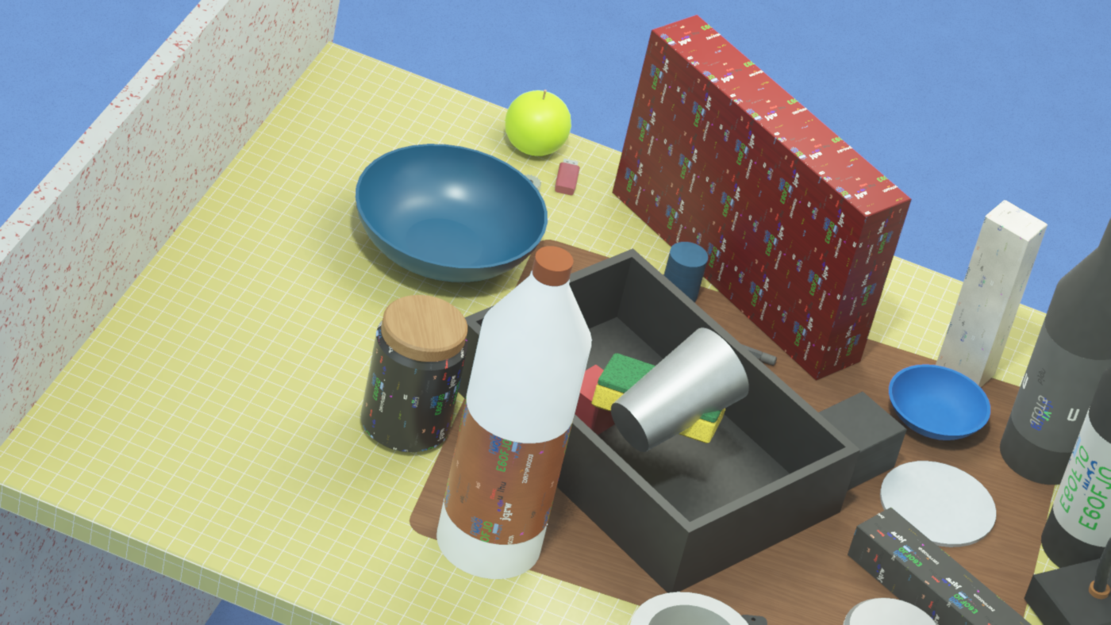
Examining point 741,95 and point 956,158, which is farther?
point 956,158

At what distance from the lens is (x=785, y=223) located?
3.048m

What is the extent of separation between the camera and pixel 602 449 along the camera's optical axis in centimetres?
285.0

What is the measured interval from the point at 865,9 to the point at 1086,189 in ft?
1.484

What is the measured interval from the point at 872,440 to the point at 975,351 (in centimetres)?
18.3

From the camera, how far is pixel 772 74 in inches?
186.13

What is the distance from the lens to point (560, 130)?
3231 millimetres

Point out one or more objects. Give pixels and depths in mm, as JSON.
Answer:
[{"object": "bottle", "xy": [516, 423], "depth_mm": 2706}, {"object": "jar", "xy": [414, 373], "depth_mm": 2850}]

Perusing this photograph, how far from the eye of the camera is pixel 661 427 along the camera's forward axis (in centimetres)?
286.7

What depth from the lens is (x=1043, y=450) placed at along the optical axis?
3.007 m

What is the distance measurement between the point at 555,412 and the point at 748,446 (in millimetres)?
337

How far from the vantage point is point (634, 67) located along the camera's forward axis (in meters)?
4.681

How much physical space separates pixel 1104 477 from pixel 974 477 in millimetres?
173

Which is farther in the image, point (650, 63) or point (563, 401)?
point (650, 63)

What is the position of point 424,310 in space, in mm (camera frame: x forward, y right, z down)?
(2874, -111, -2)

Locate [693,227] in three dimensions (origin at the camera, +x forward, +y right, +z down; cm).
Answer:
(315.4, 12.8, -7.9)

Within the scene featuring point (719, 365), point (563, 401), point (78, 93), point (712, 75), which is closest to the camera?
point (563, 401)

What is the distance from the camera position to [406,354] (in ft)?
9.326
